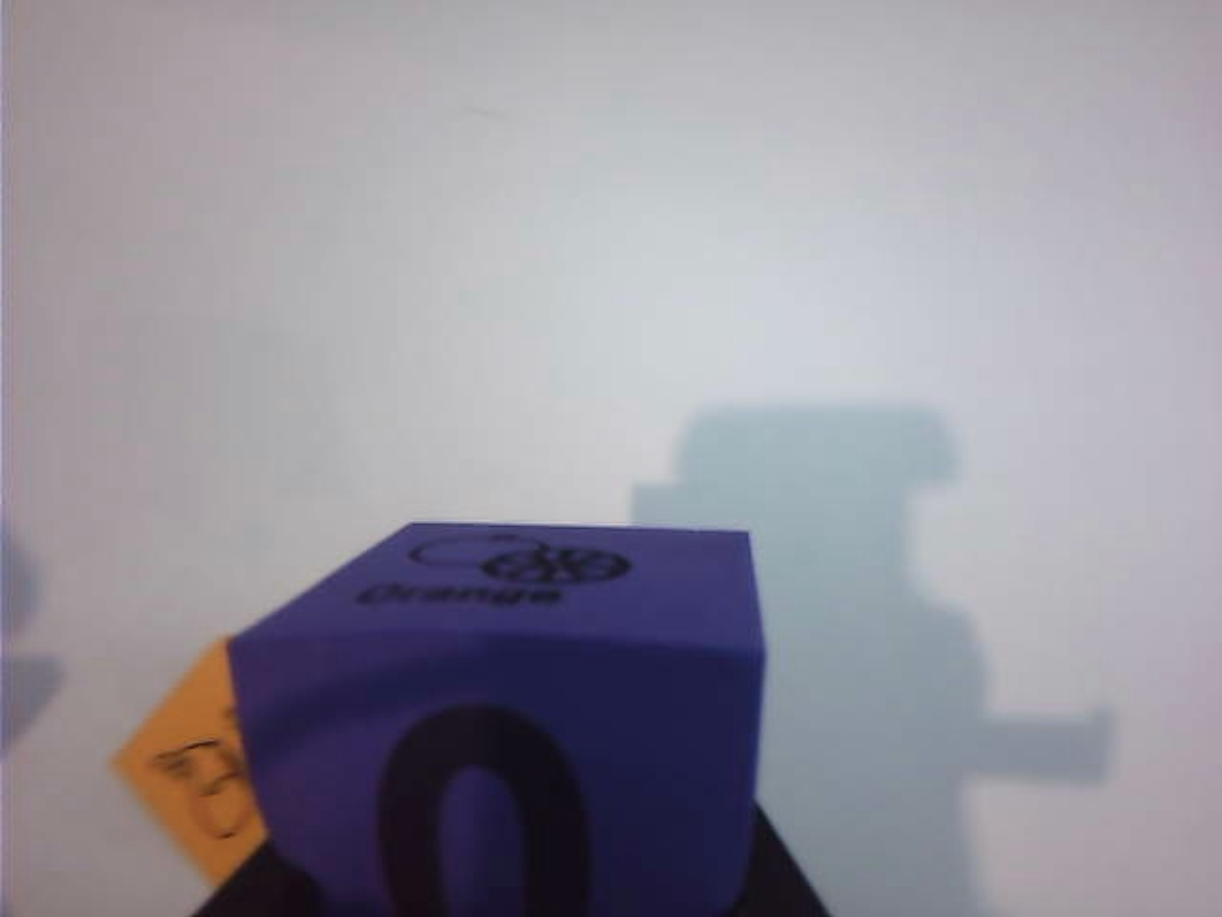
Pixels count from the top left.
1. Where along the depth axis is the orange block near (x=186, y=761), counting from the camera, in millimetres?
245 mm
